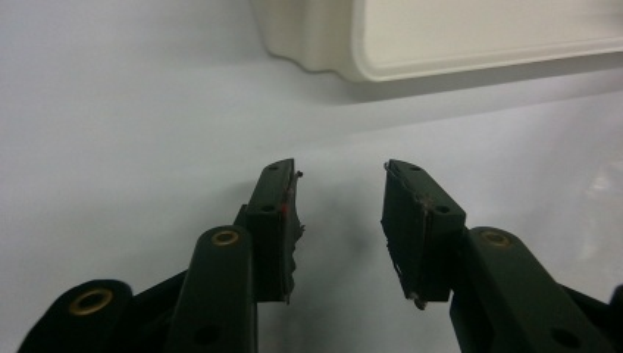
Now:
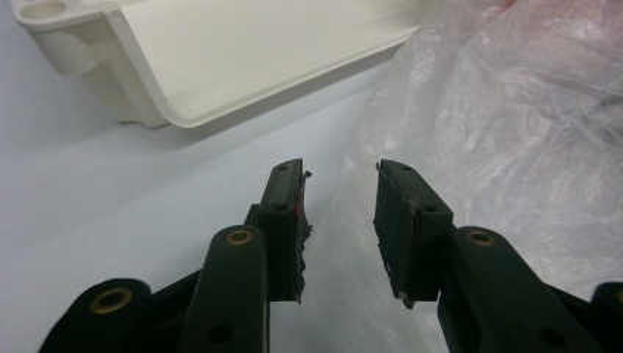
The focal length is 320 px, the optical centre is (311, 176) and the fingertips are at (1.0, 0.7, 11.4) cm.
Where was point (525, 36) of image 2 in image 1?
out of view
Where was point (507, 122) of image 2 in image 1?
out of view
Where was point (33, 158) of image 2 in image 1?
[169, 69]
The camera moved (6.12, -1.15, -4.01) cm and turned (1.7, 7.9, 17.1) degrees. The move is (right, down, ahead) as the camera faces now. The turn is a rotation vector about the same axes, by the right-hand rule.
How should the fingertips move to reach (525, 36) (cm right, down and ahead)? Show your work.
Match in image 1: out of view, so can't triangulate
Depth by eye ≈ 24.3 cm
Right of the camera ≈ 16.4 cm
Down from the camera ≈ -10.8 cm
From the fingertips = (right, down, depth) − fingertips = (16.4, -10.8, 24.3) − (1.0, 0.7, 11.4) = (15.4, -11.5, 12.9) cm
Would the fingertips close on that exact spot? no
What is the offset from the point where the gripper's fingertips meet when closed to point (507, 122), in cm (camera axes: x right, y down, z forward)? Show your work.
Match in image 1: out of view, so can't triangulate
Depth by eye ≈ 20.9 cm
Right of the camera = (x − centre x) × depth ÷ focal length = (507 − 311) × 20.9 ÷ 320 = 12.8 cm
Down from the camera = (y − centre y) × depth ÷ focal length = (122 − 176) × 20.9 ÷ 320 = -3.5 cm
From the fingertips = (right, down, depth) − fingertips = (12.8, -3.5, 20.9) − (1.0, 0.7, 11.4) = (11.8, -4.2, 9.5) cm
Would the fingertips close on that exact spot? no
